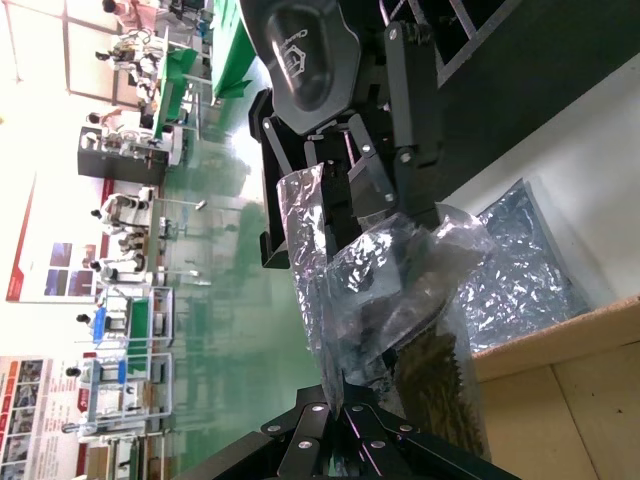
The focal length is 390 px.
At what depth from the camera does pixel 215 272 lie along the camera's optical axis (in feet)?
15.652

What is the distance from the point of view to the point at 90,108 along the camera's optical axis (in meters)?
7.384

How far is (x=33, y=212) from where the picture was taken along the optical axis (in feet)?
22.745

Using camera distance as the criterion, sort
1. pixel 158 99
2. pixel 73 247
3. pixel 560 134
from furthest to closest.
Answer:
pixel 73 247, pixel 158 99, pixel 560 134

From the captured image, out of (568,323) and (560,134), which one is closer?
(568,323)

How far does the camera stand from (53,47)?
640.5 centimetres

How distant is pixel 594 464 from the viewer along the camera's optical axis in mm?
336

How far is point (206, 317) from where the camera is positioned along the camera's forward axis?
4937 mm

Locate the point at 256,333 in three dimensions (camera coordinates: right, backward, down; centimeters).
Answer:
(-52.8, -341.1, 82.8)

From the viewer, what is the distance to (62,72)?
22.340 ft

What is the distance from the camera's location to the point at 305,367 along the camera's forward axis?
2566mm

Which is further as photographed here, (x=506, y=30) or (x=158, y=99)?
(x=158, y=99)

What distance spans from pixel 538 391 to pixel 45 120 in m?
8.861

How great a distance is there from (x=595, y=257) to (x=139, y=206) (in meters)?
4.926

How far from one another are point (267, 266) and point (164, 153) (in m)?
6.989

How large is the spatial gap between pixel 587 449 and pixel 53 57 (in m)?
8.413

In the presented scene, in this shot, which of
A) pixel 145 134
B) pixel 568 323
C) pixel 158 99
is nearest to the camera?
pixel 568 323

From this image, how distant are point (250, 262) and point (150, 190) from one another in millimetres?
1821

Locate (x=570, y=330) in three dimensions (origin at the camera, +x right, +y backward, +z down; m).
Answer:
(0.147, -0.225, 0.054)

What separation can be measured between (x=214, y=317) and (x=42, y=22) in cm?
542.6

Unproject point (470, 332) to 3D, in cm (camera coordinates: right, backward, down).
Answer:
(17.3, -44.2, 10.7)

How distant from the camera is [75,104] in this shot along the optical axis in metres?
7.327

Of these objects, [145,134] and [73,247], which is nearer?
[145,134]
